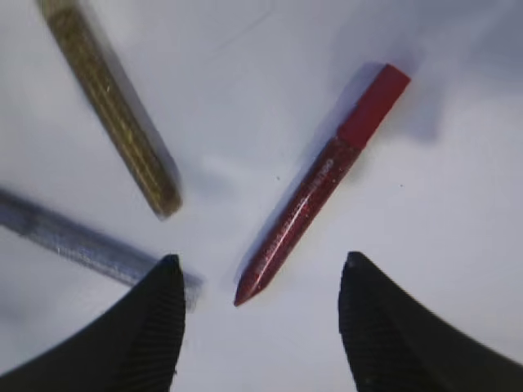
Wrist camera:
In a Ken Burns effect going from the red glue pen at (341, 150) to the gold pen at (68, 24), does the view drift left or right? left
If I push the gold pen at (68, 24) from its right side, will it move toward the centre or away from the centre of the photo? away from the centre
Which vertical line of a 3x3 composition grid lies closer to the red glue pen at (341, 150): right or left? right
